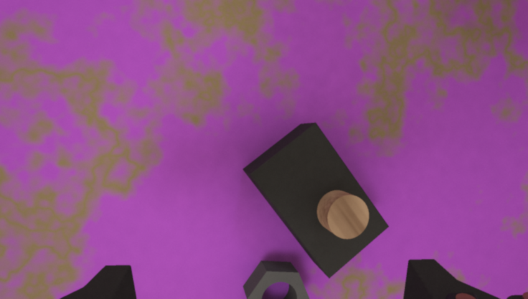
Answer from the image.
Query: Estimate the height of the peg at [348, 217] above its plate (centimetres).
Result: 1.5 centimeters
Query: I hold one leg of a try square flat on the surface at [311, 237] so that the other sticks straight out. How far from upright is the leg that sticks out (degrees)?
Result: 0 deg
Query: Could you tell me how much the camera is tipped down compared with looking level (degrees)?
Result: 78 deg
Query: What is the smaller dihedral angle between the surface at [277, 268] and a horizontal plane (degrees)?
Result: 89 deg
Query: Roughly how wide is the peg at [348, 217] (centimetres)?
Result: 2.2 centimeters
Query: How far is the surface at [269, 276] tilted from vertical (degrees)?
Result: 90 deg
